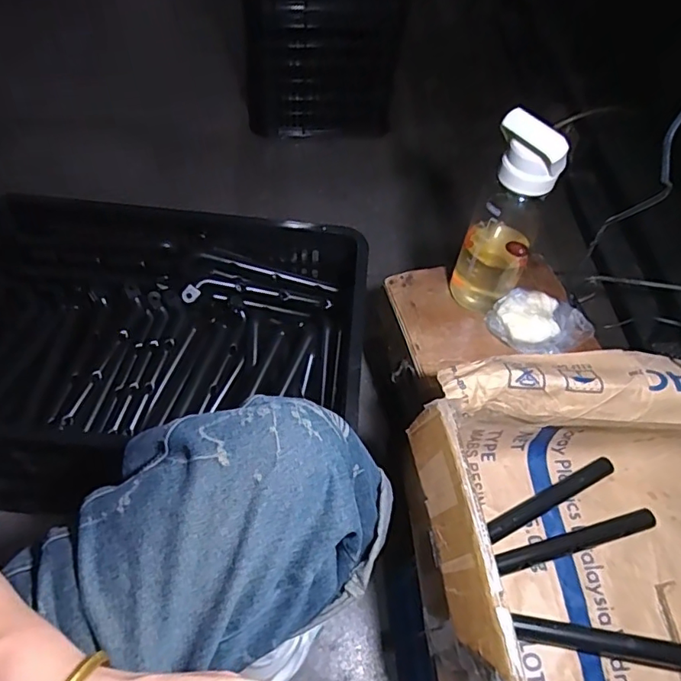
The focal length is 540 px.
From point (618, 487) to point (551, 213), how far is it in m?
0.80

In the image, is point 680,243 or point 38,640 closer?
point 38,640

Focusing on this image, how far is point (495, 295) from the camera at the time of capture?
75.4cm

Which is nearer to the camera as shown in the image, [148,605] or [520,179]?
[148,605]

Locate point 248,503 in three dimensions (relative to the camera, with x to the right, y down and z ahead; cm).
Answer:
(-7.0, 12.4, 41.3)

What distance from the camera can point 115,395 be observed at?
28.13 inches

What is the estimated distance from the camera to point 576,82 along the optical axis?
1.08 meters

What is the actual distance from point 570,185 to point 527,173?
697mm

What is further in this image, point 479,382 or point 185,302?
point 185,302

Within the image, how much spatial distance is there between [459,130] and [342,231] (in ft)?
2.47

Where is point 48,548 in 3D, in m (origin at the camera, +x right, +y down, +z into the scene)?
(-0.234, 0.167, 0.435)

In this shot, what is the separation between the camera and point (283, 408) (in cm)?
45.1

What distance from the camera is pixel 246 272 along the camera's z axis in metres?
0.78

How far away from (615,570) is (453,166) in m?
1.06

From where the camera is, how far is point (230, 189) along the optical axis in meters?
1.43

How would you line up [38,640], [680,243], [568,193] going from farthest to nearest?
[568,193], [680,243], [38,640]

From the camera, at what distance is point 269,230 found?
0.78 metres

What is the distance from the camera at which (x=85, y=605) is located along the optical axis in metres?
0.41

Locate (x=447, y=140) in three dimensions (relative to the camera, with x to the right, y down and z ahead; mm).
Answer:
(271, -506, 1370)

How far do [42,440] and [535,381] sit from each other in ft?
1.72

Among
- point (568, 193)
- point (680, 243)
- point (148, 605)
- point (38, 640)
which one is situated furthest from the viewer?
point (568, 193)

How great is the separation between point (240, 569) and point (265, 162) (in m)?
1.18

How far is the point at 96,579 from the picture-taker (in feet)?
1.35
